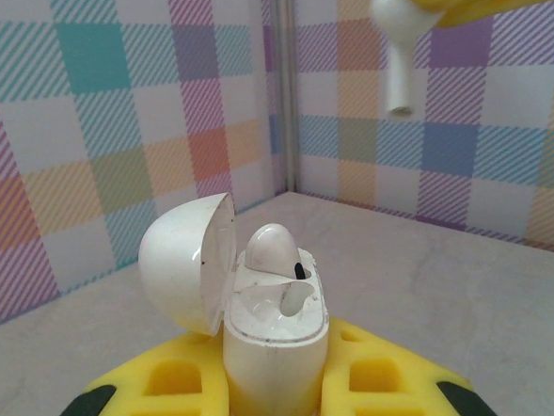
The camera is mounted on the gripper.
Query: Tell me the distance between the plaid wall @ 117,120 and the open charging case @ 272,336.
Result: 554 mm
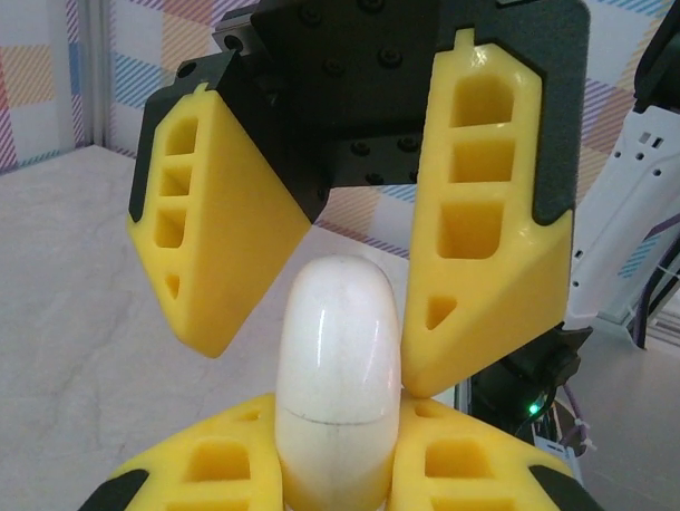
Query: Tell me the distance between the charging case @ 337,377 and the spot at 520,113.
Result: 53 mm
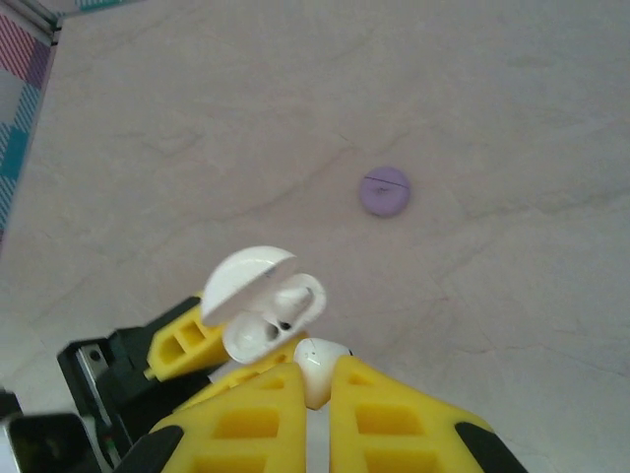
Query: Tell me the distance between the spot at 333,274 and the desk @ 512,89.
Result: 256 mm
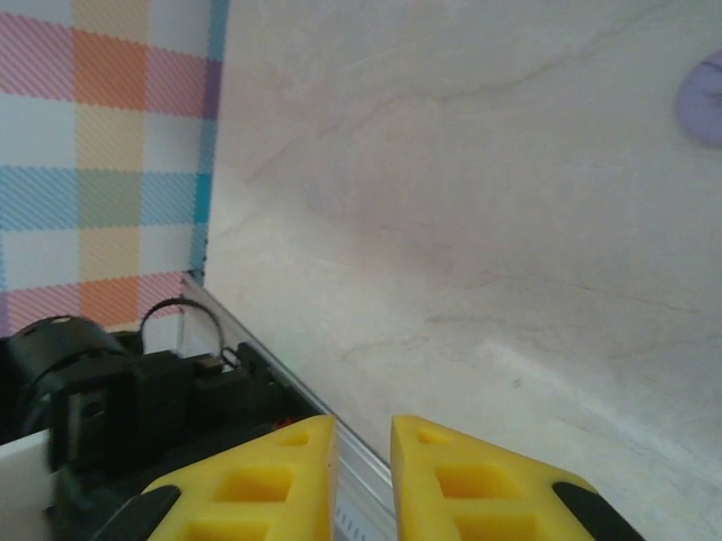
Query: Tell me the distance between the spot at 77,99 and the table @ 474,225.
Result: 539 mm
